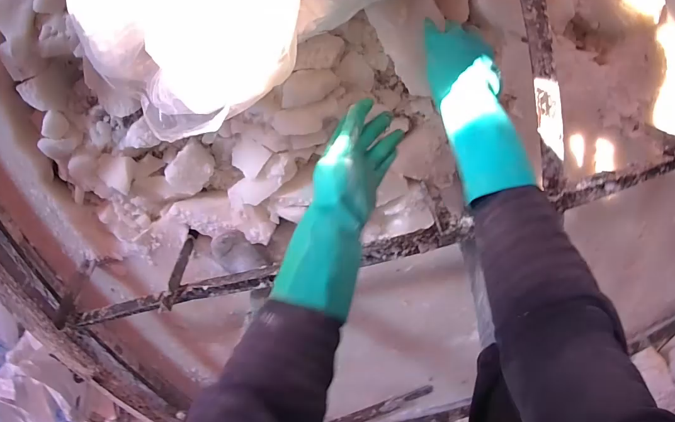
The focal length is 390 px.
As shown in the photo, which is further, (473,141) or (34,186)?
(34,186)

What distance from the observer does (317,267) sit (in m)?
0.404

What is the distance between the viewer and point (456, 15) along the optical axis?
1.932ft

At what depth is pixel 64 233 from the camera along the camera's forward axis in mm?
823

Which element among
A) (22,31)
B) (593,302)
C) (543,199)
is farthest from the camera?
(22,31)

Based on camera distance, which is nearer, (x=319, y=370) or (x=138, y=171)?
(x=319, y=370)

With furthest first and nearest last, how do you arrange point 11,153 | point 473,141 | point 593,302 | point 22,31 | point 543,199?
point 11,153
point 22,31
point 473,141
point 543,199
point 593,302

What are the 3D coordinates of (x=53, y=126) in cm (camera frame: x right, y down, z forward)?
(-61.2, -17.7, 65.7)

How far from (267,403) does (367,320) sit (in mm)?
731

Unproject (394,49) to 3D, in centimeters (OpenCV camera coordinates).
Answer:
(8.6, -24.4, 54.8)

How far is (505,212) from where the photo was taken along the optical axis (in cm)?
34.3

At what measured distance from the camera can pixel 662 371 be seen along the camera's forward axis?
89.6cm

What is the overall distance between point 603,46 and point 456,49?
18.23 inches

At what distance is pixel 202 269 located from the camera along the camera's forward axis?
2.835 feet

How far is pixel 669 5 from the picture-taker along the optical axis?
48.1 cm

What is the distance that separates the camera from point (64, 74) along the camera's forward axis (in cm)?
64.6

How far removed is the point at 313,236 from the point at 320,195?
5.2 centimetres

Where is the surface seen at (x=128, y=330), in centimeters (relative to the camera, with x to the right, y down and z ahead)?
(-67.4, 38.9, 108.1)

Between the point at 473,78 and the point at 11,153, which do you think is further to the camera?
the point at 11,153

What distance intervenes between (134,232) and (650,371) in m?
1.619

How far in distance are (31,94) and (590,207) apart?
127.2cm

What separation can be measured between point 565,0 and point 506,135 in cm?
40.5

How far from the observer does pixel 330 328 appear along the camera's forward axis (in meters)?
0.393
